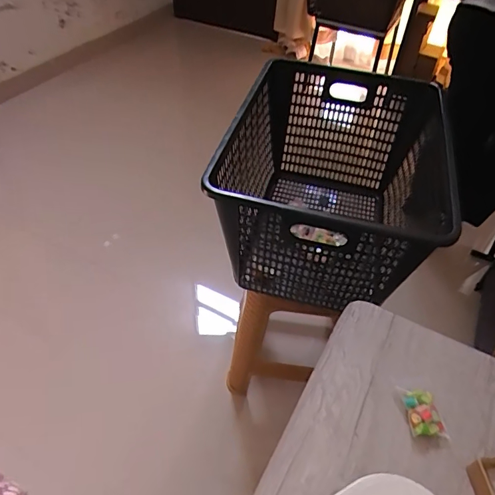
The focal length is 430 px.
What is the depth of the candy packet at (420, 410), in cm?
48.6
